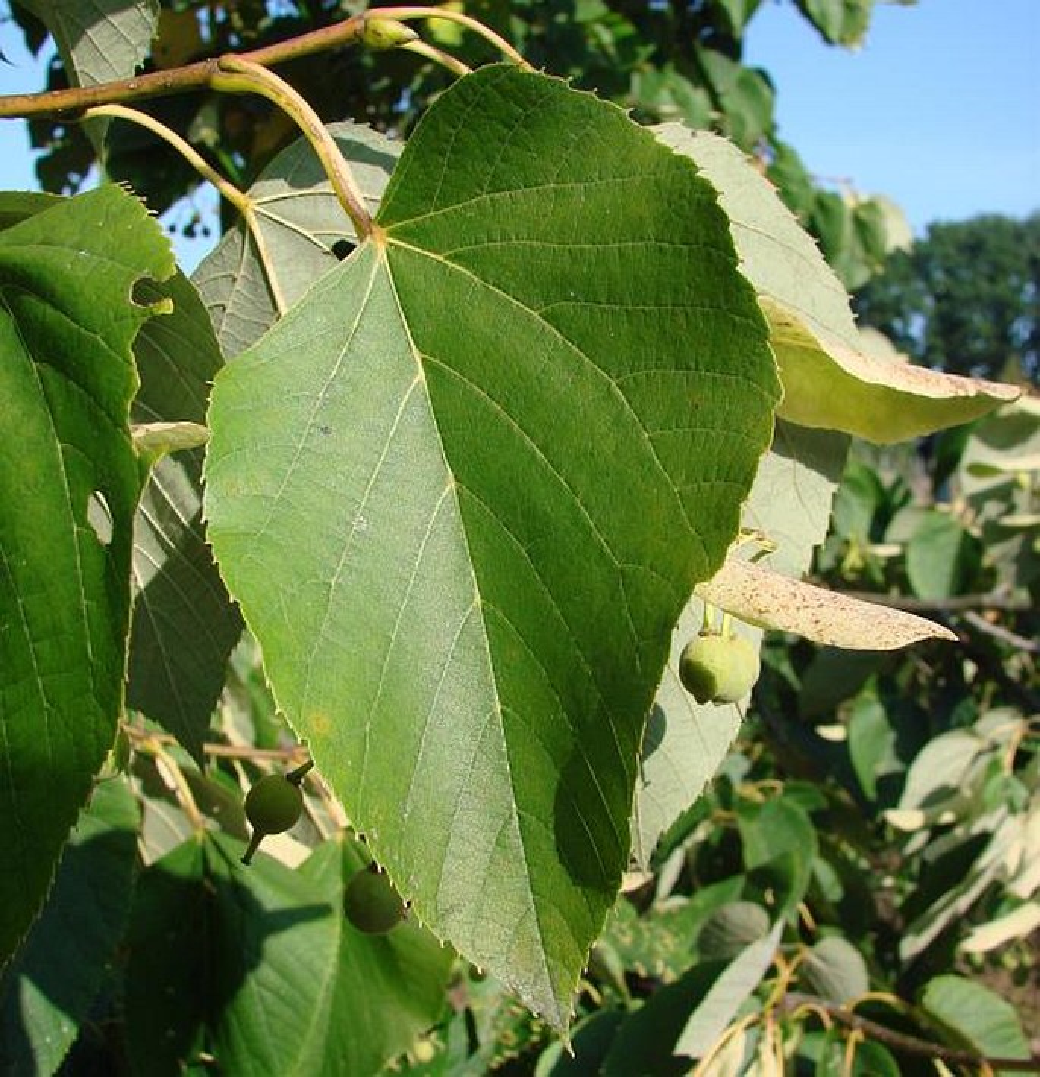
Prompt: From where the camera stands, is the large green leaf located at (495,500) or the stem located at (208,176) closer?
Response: The large green leaf.

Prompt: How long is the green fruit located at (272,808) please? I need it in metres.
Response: It comes to about 0.012 metres.

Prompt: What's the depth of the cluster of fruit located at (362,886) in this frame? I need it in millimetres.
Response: That's 279 millimetres.

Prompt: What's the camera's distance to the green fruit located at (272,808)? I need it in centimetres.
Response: About 24.7 centimetres from the camera.

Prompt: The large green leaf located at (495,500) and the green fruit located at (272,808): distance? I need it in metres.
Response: Around 0.061 metres, point to point.

